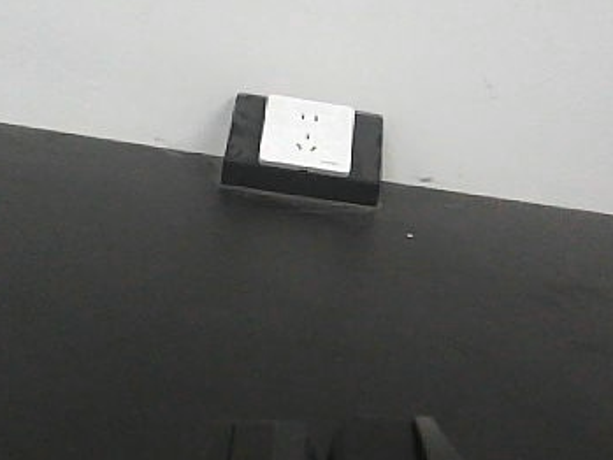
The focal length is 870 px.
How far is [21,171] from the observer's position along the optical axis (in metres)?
0.755

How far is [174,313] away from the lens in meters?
0.555

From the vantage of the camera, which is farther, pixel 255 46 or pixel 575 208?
pixel 575 208

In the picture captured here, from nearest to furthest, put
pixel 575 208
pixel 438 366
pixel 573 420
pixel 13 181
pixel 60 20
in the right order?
pixel 573 420, pixel 438 366, pixel 13 181, pixel 60 20, pixel 575 208

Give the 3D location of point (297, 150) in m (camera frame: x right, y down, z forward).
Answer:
(-0.008, -0.075, 0.814)

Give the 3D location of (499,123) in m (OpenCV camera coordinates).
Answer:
(0.197, -0.108, 0.880)

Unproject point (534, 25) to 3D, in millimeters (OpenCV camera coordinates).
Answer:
(222, -198, 845)

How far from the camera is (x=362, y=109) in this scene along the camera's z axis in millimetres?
874

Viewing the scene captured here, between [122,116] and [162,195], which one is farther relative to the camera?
[122,116]

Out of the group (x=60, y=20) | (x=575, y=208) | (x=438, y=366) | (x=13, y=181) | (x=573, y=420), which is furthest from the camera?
(x=575, y=208)

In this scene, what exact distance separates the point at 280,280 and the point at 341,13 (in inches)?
12.95

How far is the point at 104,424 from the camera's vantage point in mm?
435

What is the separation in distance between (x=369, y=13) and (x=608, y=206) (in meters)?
0.325

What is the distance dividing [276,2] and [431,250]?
0.954ft

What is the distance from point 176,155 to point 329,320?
1.150ft

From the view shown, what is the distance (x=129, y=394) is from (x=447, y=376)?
0.195 m

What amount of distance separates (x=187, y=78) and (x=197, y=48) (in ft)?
0.104

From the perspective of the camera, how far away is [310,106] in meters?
0.851

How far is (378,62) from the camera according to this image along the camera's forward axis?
85.8 centimetres

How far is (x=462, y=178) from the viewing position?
901mm

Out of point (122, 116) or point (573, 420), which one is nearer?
point (573, 420)

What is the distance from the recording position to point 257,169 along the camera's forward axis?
0.802 m

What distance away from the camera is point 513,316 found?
2.070ft
